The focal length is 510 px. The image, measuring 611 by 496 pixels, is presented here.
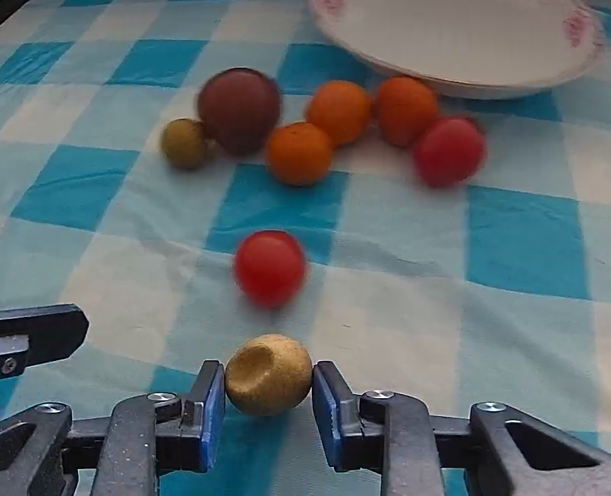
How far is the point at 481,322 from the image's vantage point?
18.0 cm

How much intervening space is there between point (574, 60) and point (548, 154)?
0.068 m

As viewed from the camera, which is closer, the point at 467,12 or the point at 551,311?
the point at 551,311

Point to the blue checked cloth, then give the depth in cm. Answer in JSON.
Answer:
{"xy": [546, 247], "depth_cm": 19.8}

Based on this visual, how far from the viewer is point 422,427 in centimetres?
8.5

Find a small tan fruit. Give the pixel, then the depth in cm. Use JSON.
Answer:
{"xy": [267, 383], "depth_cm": 12.7}

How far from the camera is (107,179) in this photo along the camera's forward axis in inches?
9.47

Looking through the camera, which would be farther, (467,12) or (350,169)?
(467,12)

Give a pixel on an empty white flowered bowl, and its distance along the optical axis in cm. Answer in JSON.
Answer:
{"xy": [456, 20], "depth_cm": 29.7}

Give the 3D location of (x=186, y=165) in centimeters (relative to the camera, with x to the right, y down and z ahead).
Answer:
(-5.6, -3.9, 23.6)

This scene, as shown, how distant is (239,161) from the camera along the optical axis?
243mm

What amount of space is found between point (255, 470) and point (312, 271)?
8.0 centimetres

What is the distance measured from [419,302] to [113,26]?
0.986 ft

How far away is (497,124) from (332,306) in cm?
13.5

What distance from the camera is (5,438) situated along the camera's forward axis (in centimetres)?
7.4

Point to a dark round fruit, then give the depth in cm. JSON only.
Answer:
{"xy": [239, 111], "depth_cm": 22.6}

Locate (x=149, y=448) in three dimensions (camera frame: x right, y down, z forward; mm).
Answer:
(-25, 32, 75)

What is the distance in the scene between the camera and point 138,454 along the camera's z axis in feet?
0.237

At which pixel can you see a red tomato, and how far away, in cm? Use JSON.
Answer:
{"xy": [269, 268], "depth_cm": 18.0}

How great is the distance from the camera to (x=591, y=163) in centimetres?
22.5

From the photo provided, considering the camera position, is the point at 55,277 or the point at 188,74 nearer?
the point at 55,277

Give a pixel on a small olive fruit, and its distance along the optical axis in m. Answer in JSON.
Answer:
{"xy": [184, 142], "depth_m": 0.231}

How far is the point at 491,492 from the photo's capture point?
7.2 centimetres
